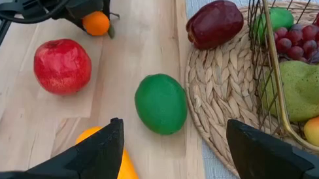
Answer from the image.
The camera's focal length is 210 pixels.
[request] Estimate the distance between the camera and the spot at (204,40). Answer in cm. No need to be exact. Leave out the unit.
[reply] 33
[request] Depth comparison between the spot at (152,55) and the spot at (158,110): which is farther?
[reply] spot at (152,55)
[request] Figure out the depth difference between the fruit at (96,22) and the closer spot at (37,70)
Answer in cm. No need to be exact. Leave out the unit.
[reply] 7
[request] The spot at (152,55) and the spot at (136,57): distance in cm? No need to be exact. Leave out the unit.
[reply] 3
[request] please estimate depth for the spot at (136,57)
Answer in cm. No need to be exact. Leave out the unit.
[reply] 37
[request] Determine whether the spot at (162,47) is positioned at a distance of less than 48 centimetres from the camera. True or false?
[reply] true
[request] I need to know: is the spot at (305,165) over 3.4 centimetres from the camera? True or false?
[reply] true
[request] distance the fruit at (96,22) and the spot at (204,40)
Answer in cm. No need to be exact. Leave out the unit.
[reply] 18
